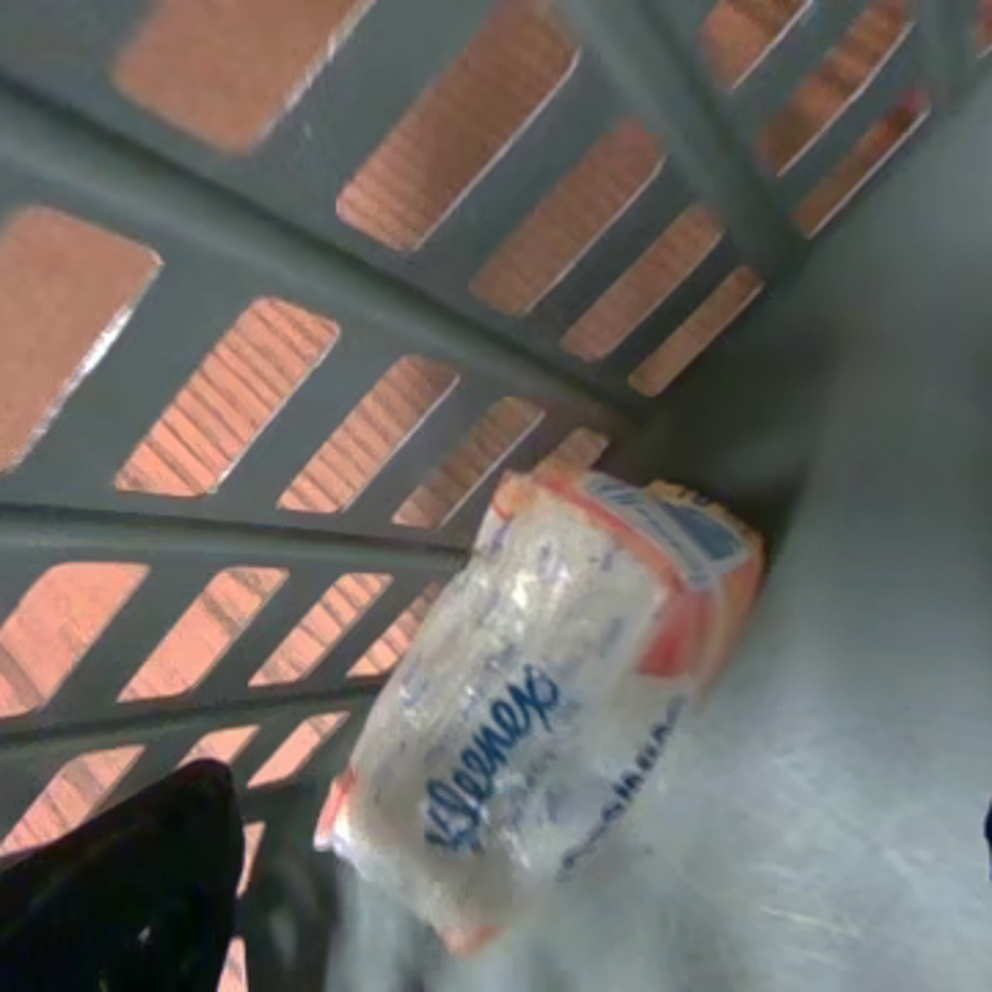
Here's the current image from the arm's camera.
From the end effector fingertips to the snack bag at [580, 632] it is 0.019 m.
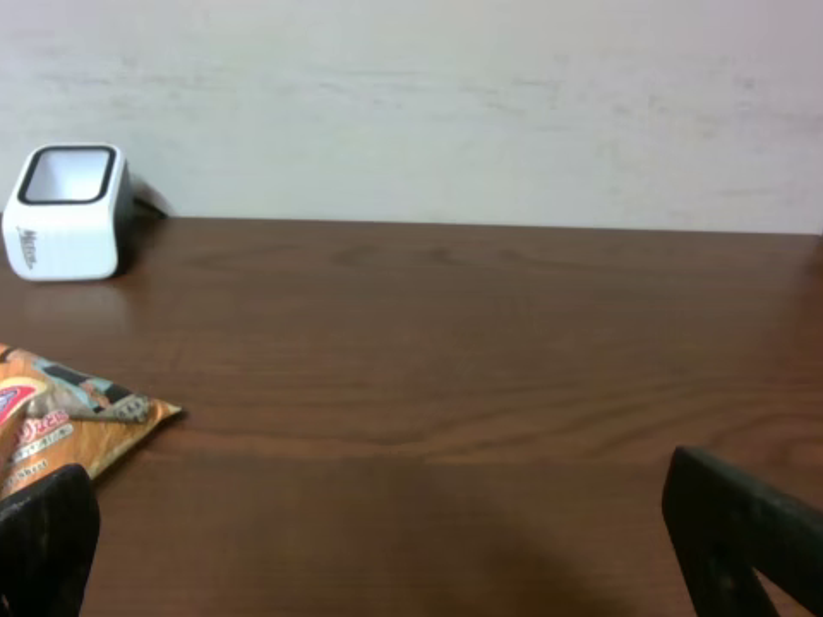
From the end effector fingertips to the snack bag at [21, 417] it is 0.255 m.
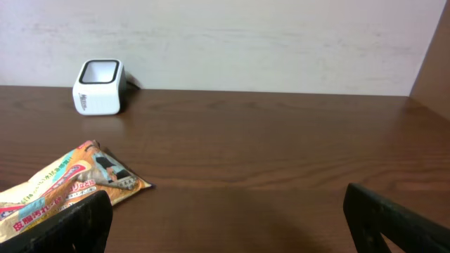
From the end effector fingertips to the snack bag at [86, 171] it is 0.252 m.
